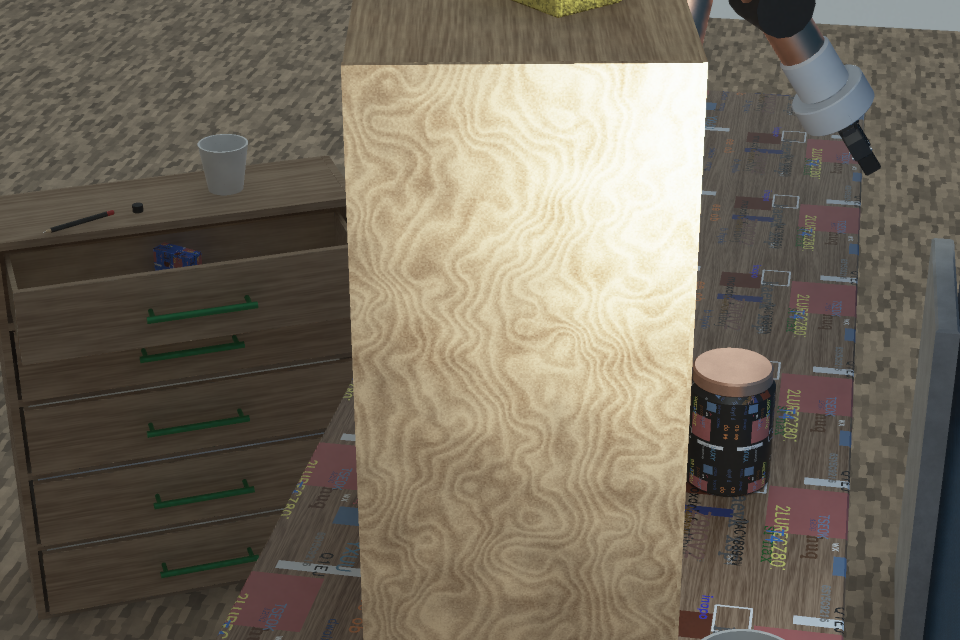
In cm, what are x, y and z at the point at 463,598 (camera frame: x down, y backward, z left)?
(22.0, -150.7, 1.3)

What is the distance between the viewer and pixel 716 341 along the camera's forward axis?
2160 mm

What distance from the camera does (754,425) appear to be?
1829 millimetres

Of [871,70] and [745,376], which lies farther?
[871,70]

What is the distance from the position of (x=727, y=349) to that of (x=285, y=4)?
176.73 inches

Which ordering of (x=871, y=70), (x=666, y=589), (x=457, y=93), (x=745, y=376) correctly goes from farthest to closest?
1. (x=871, y=70)
2. (x=745, y=376)
3. (x=666, y=589)
4. (x=457, y=93)

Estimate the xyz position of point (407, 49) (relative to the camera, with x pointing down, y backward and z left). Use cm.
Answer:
(-18.9, -133.7, 5.1)

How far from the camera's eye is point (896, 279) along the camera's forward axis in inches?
169.82

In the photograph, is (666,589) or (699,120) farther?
(666,589)

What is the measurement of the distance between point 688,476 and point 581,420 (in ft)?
1.549

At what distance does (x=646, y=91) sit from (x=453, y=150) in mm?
140

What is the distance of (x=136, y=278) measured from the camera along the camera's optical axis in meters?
2.795

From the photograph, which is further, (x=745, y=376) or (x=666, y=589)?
(x=745, y=376)

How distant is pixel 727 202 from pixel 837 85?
0.536 meters

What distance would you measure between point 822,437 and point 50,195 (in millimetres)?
1512

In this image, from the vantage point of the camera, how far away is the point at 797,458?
1932 millimetres

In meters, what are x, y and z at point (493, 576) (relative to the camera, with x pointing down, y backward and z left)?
(0.201, -1.497, -0.011)

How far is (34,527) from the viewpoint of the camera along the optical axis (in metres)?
3.090

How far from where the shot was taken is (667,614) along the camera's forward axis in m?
1.515

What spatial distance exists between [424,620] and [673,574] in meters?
0.200

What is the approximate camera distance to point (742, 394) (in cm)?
181.3

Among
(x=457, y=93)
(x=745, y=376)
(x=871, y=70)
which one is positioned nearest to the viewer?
(x=457, y=93)

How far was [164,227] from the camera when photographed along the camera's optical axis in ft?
9.628
